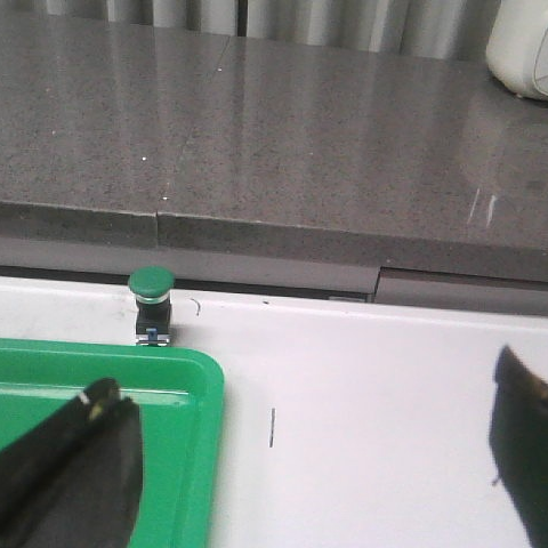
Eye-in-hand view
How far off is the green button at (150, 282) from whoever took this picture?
about 48.1 cm
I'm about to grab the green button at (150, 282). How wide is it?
about 3.7 cm
